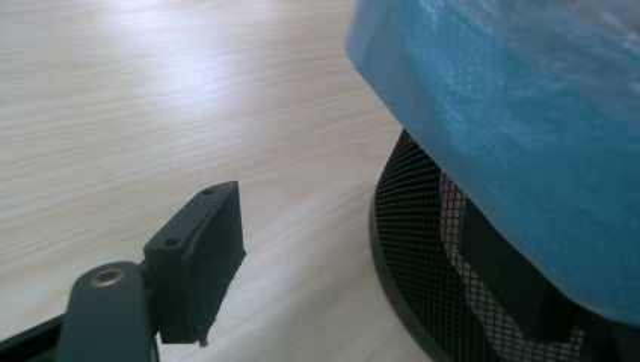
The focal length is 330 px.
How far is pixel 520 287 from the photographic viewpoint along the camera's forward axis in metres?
0.073

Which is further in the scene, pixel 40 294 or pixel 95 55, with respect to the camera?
pixel 95 55

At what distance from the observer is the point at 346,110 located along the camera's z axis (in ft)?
0.928

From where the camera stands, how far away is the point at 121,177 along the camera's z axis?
192 millimetres

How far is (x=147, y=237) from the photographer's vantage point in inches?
6.85

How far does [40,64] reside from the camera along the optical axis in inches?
9.21

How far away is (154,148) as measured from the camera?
0.691 ft

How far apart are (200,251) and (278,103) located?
8.28 inches

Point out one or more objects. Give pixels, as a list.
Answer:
- black mesh bin (421, 249)

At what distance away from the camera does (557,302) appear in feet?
0.220

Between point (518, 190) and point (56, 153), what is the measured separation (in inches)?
9.22

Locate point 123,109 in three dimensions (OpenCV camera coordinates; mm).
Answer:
(-137, -50, 226)

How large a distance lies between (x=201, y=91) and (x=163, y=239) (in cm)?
21.2

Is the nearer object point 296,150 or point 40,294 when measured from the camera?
point 40,294

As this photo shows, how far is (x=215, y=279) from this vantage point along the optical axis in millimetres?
80

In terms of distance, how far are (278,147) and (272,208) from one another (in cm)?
5.3

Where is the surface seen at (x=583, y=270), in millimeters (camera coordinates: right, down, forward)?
(50, 17, 62)
